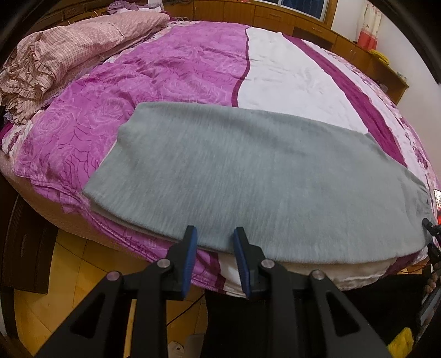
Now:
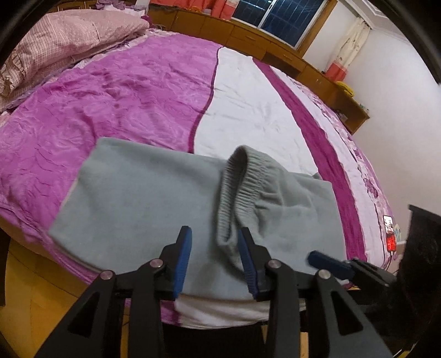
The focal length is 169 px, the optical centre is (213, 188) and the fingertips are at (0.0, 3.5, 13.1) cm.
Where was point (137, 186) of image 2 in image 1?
[179, 139]
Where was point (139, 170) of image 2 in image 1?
[181, 125]
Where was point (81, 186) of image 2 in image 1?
[120, 146]
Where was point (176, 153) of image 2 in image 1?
[219, 107]
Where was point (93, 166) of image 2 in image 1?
[131, 126]
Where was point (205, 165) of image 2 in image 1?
[252, 116]
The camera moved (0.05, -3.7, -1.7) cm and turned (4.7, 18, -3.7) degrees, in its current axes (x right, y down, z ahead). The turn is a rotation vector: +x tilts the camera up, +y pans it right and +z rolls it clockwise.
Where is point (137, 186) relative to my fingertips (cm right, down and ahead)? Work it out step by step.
Same point in image 1: (179, 139)
Lens distortion: small
With the camera's turn undone = (179, 139) rotated by (-4.7, -18, 3.7) degrees = (123, 145)
Parallax in y = 145 - 186 = -41 px
Pixels from centre = 145 - 188 = -43 px
Depth = (focal length × move down - pixels from centre × move ahead) / parallax = (169 × (-3.7) - (-43) × (-1.7)) / (-41) = (-625.3 - 73.1) / (-41) = -698.4 / (-41) = 17.0 cm
Right of the camera ≈ -8.2 cm
Down from the camera ≈ -0.1 cm
From the fingertips = (right, down, depth) - fingertips = (-8.2, -0.1, 17.0) - (0.0, 3.5, 13.1) = (-8.2, -3.6, 3.9) cm
Would the fingertips close on that exact spot? no
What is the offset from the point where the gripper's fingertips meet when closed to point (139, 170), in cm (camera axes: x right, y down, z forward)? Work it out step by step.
Same point in image 1: (181, 125)
Lens distortion: too large to triangulate
Depth by eye ≈ 16.9 cm
Right of the camera ≈ -7.9 cm
Down from the camera ≈ -1.9 cm
From the fingertips = (right, down, depth) - fingertips = (-7.9, -1.9, 16.9) - (0.0, 3.5, 13.1) = (-7.9, -5.4, 3.8) cm
Would the fingertips close on that exact spot? no
